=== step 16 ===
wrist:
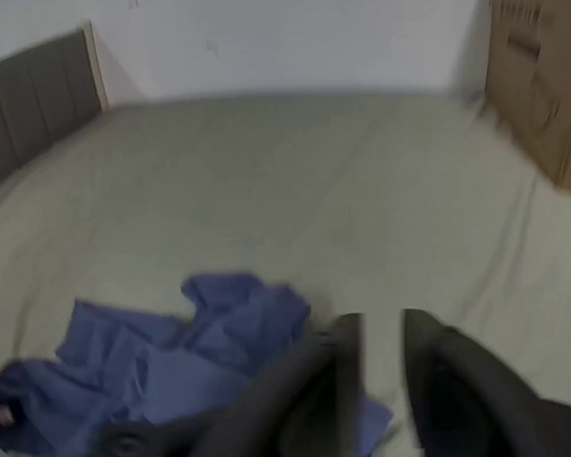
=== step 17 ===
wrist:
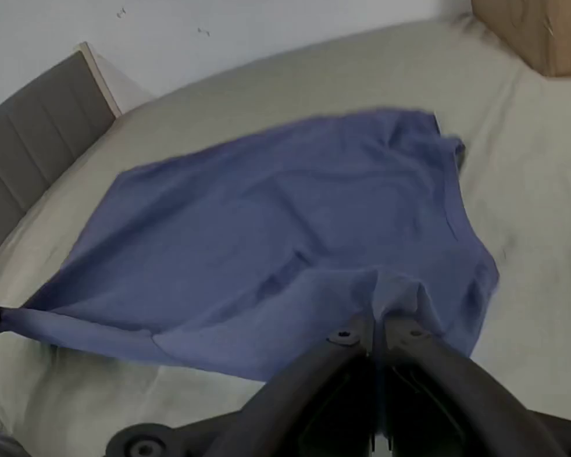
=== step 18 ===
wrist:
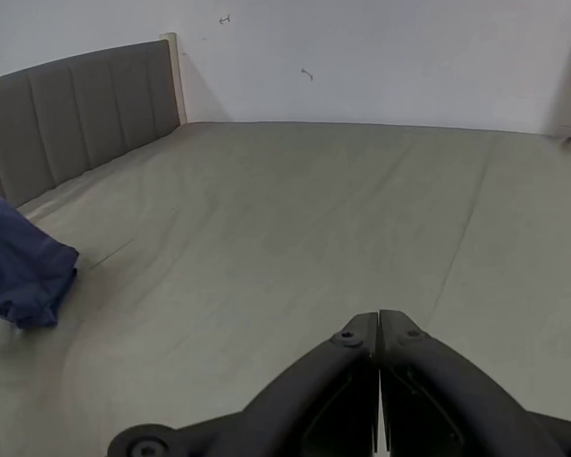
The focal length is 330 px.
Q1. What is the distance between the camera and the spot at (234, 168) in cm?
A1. 79.9

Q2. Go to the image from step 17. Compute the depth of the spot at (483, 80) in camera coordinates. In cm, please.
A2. 43.1

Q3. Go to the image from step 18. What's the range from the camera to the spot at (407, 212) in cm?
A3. 52.6

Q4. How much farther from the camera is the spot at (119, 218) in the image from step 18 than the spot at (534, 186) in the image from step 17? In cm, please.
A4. 39.1

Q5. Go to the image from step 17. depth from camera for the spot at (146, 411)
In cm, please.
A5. 27.1

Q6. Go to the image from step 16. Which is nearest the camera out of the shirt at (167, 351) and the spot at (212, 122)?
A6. shirt at (167, 351)

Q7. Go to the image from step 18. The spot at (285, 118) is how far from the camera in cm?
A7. 118.5

